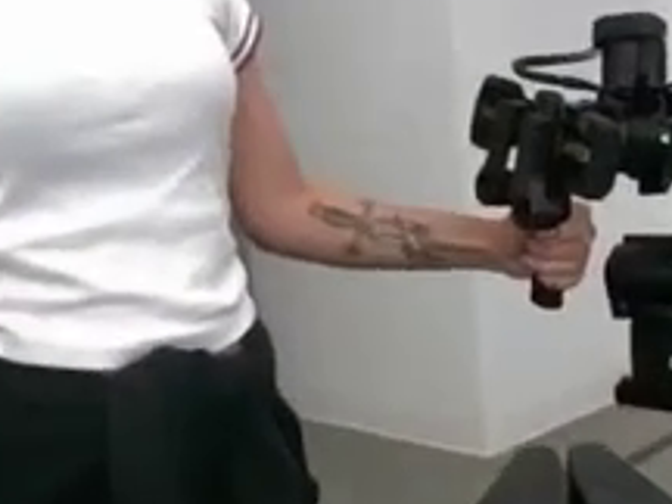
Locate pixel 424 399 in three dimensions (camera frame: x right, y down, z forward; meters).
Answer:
(0.304, 0.493, 3.348)

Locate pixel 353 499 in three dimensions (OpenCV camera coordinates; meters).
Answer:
(0.060, 0.757, 3.078)

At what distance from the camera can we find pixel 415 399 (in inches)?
133.17

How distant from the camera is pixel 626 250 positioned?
0.913 metres

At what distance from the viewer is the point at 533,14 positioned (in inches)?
119.98

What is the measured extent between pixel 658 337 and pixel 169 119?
47.0cm

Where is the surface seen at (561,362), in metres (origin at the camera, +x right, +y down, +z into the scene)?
(0.771, 0.375, 3.365)

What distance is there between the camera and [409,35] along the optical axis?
3067 mm

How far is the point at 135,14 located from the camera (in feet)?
2.604

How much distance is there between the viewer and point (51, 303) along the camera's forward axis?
773 millimetres

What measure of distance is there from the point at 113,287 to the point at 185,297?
0.186 feet

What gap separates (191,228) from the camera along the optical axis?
0.823 meters

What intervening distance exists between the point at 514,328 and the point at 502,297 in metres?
0.122

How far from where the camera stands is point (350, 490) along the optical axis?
10.316 ft

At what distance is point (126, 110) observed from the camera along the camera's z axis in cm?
77.7
